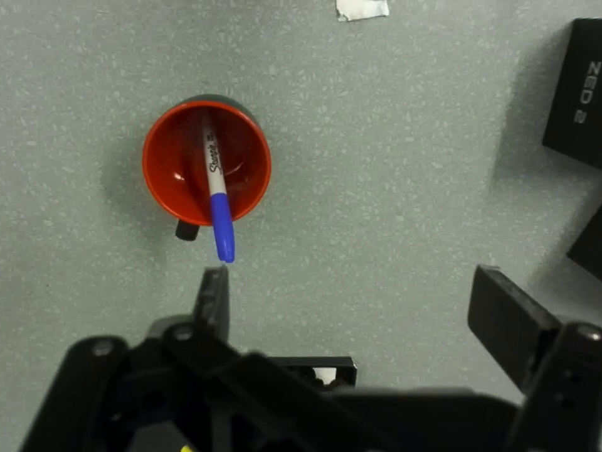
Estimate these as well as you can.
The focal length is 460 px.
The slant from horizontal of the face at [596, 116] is 89°.
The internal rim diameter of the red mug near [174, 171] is 3.3 inches.
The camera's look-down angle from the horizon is 66°.
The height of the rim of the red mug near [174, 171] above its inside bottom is 3.1 inches.
